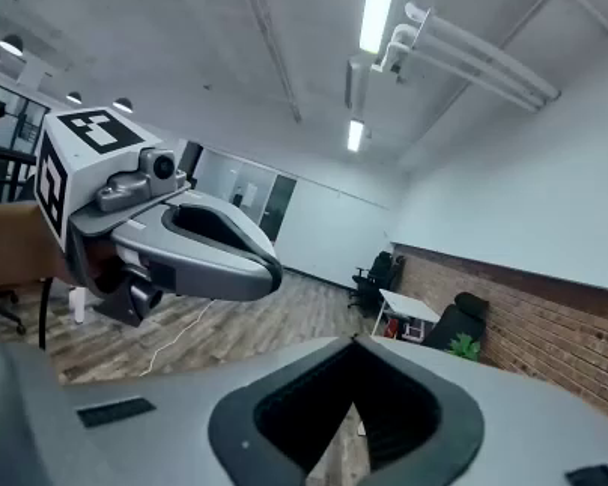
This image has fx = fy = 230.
### Where along the depth axis is pixel <270, 203>, counting from the camera?
5.21m, roughly.

### what is distance of pixel <202, 136> to the camera
About 4.73m.

### Looking at this photo, what's the depth of pixel <500, 304>?
Approximately 1.27m.

### Need to know the nearer one: pixel <376, 182> or pixel <501, 88>.
Pixel <501, 88> is nearer.

### Which object lies further away from the lens, pixel <324, 226> or pixel <232, 75>?
Pixel <324, 226>.

### Estimate the distance that separates pixel <376, 182> and pixel <202, 136>.
The distance is about 4.04m.

